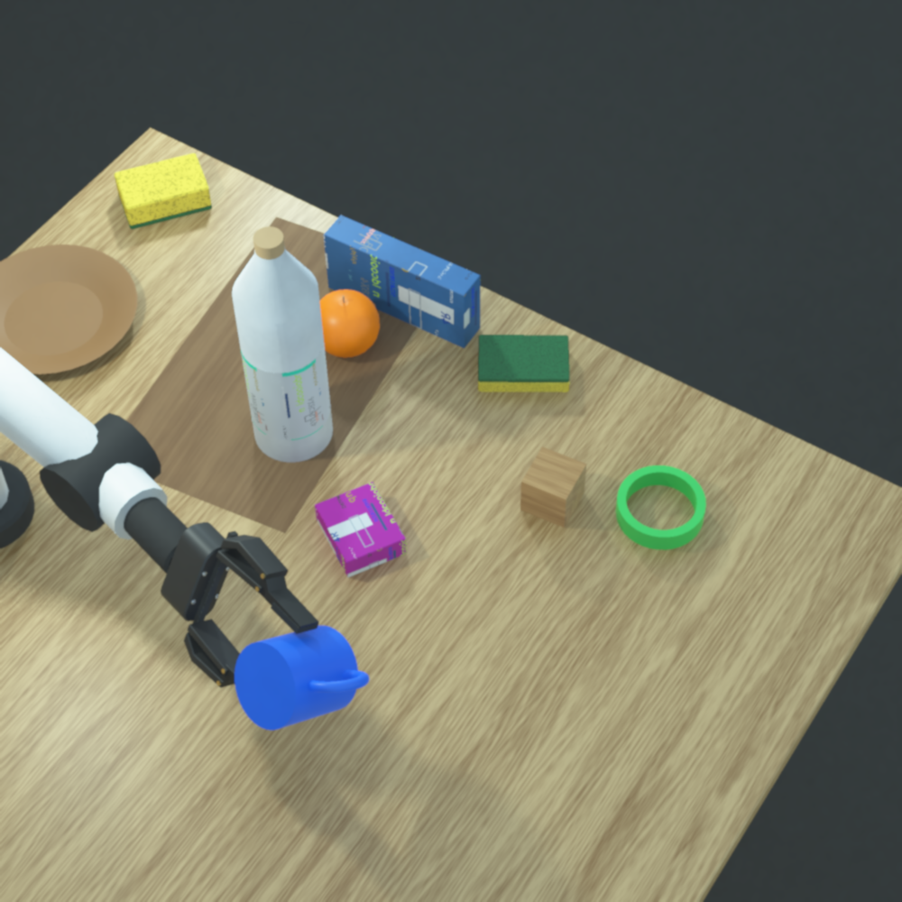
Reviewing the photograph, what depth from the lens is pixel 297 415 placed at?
1.921 meters

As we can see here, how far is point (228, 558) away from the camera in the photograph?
1.647 metres

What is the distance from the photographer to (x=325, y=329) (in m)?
2.028

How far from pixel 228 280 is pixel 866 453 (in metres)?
1.198

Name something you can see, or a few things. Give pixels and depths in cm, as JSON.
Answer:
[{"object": "cube", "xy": [553, 486], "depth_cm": 189.7}, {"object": "box", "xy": [360, 529], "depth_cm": 189.4}]

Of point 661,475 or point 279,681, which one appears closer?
point 279,681

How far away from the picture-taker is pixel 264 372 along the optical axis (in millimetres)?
1865

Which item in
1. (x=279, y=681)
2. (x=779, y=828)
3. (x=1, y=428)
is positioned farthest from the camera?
(x=779, y=828)

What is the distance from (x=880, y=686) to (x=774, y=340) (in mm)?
672

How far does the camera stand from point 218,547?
5.462ft

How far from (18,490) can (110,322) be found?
270mm

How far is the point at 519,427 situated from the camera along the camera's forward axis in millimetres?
2012

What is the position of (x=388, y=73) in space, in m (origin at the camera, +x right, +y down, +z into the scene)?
(-0.120, -0.724, 3.434)

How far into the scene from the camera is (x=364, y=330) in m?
2.030

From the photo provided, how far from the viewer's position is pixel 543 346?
2.051m

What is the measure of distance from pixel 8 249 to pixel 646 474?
5.321 ft

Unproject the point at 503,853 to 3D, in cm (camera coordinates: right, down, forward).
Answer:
(5.0, 38.3, 170.2)

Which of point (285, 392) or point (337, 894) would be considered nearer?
point (337, 894)
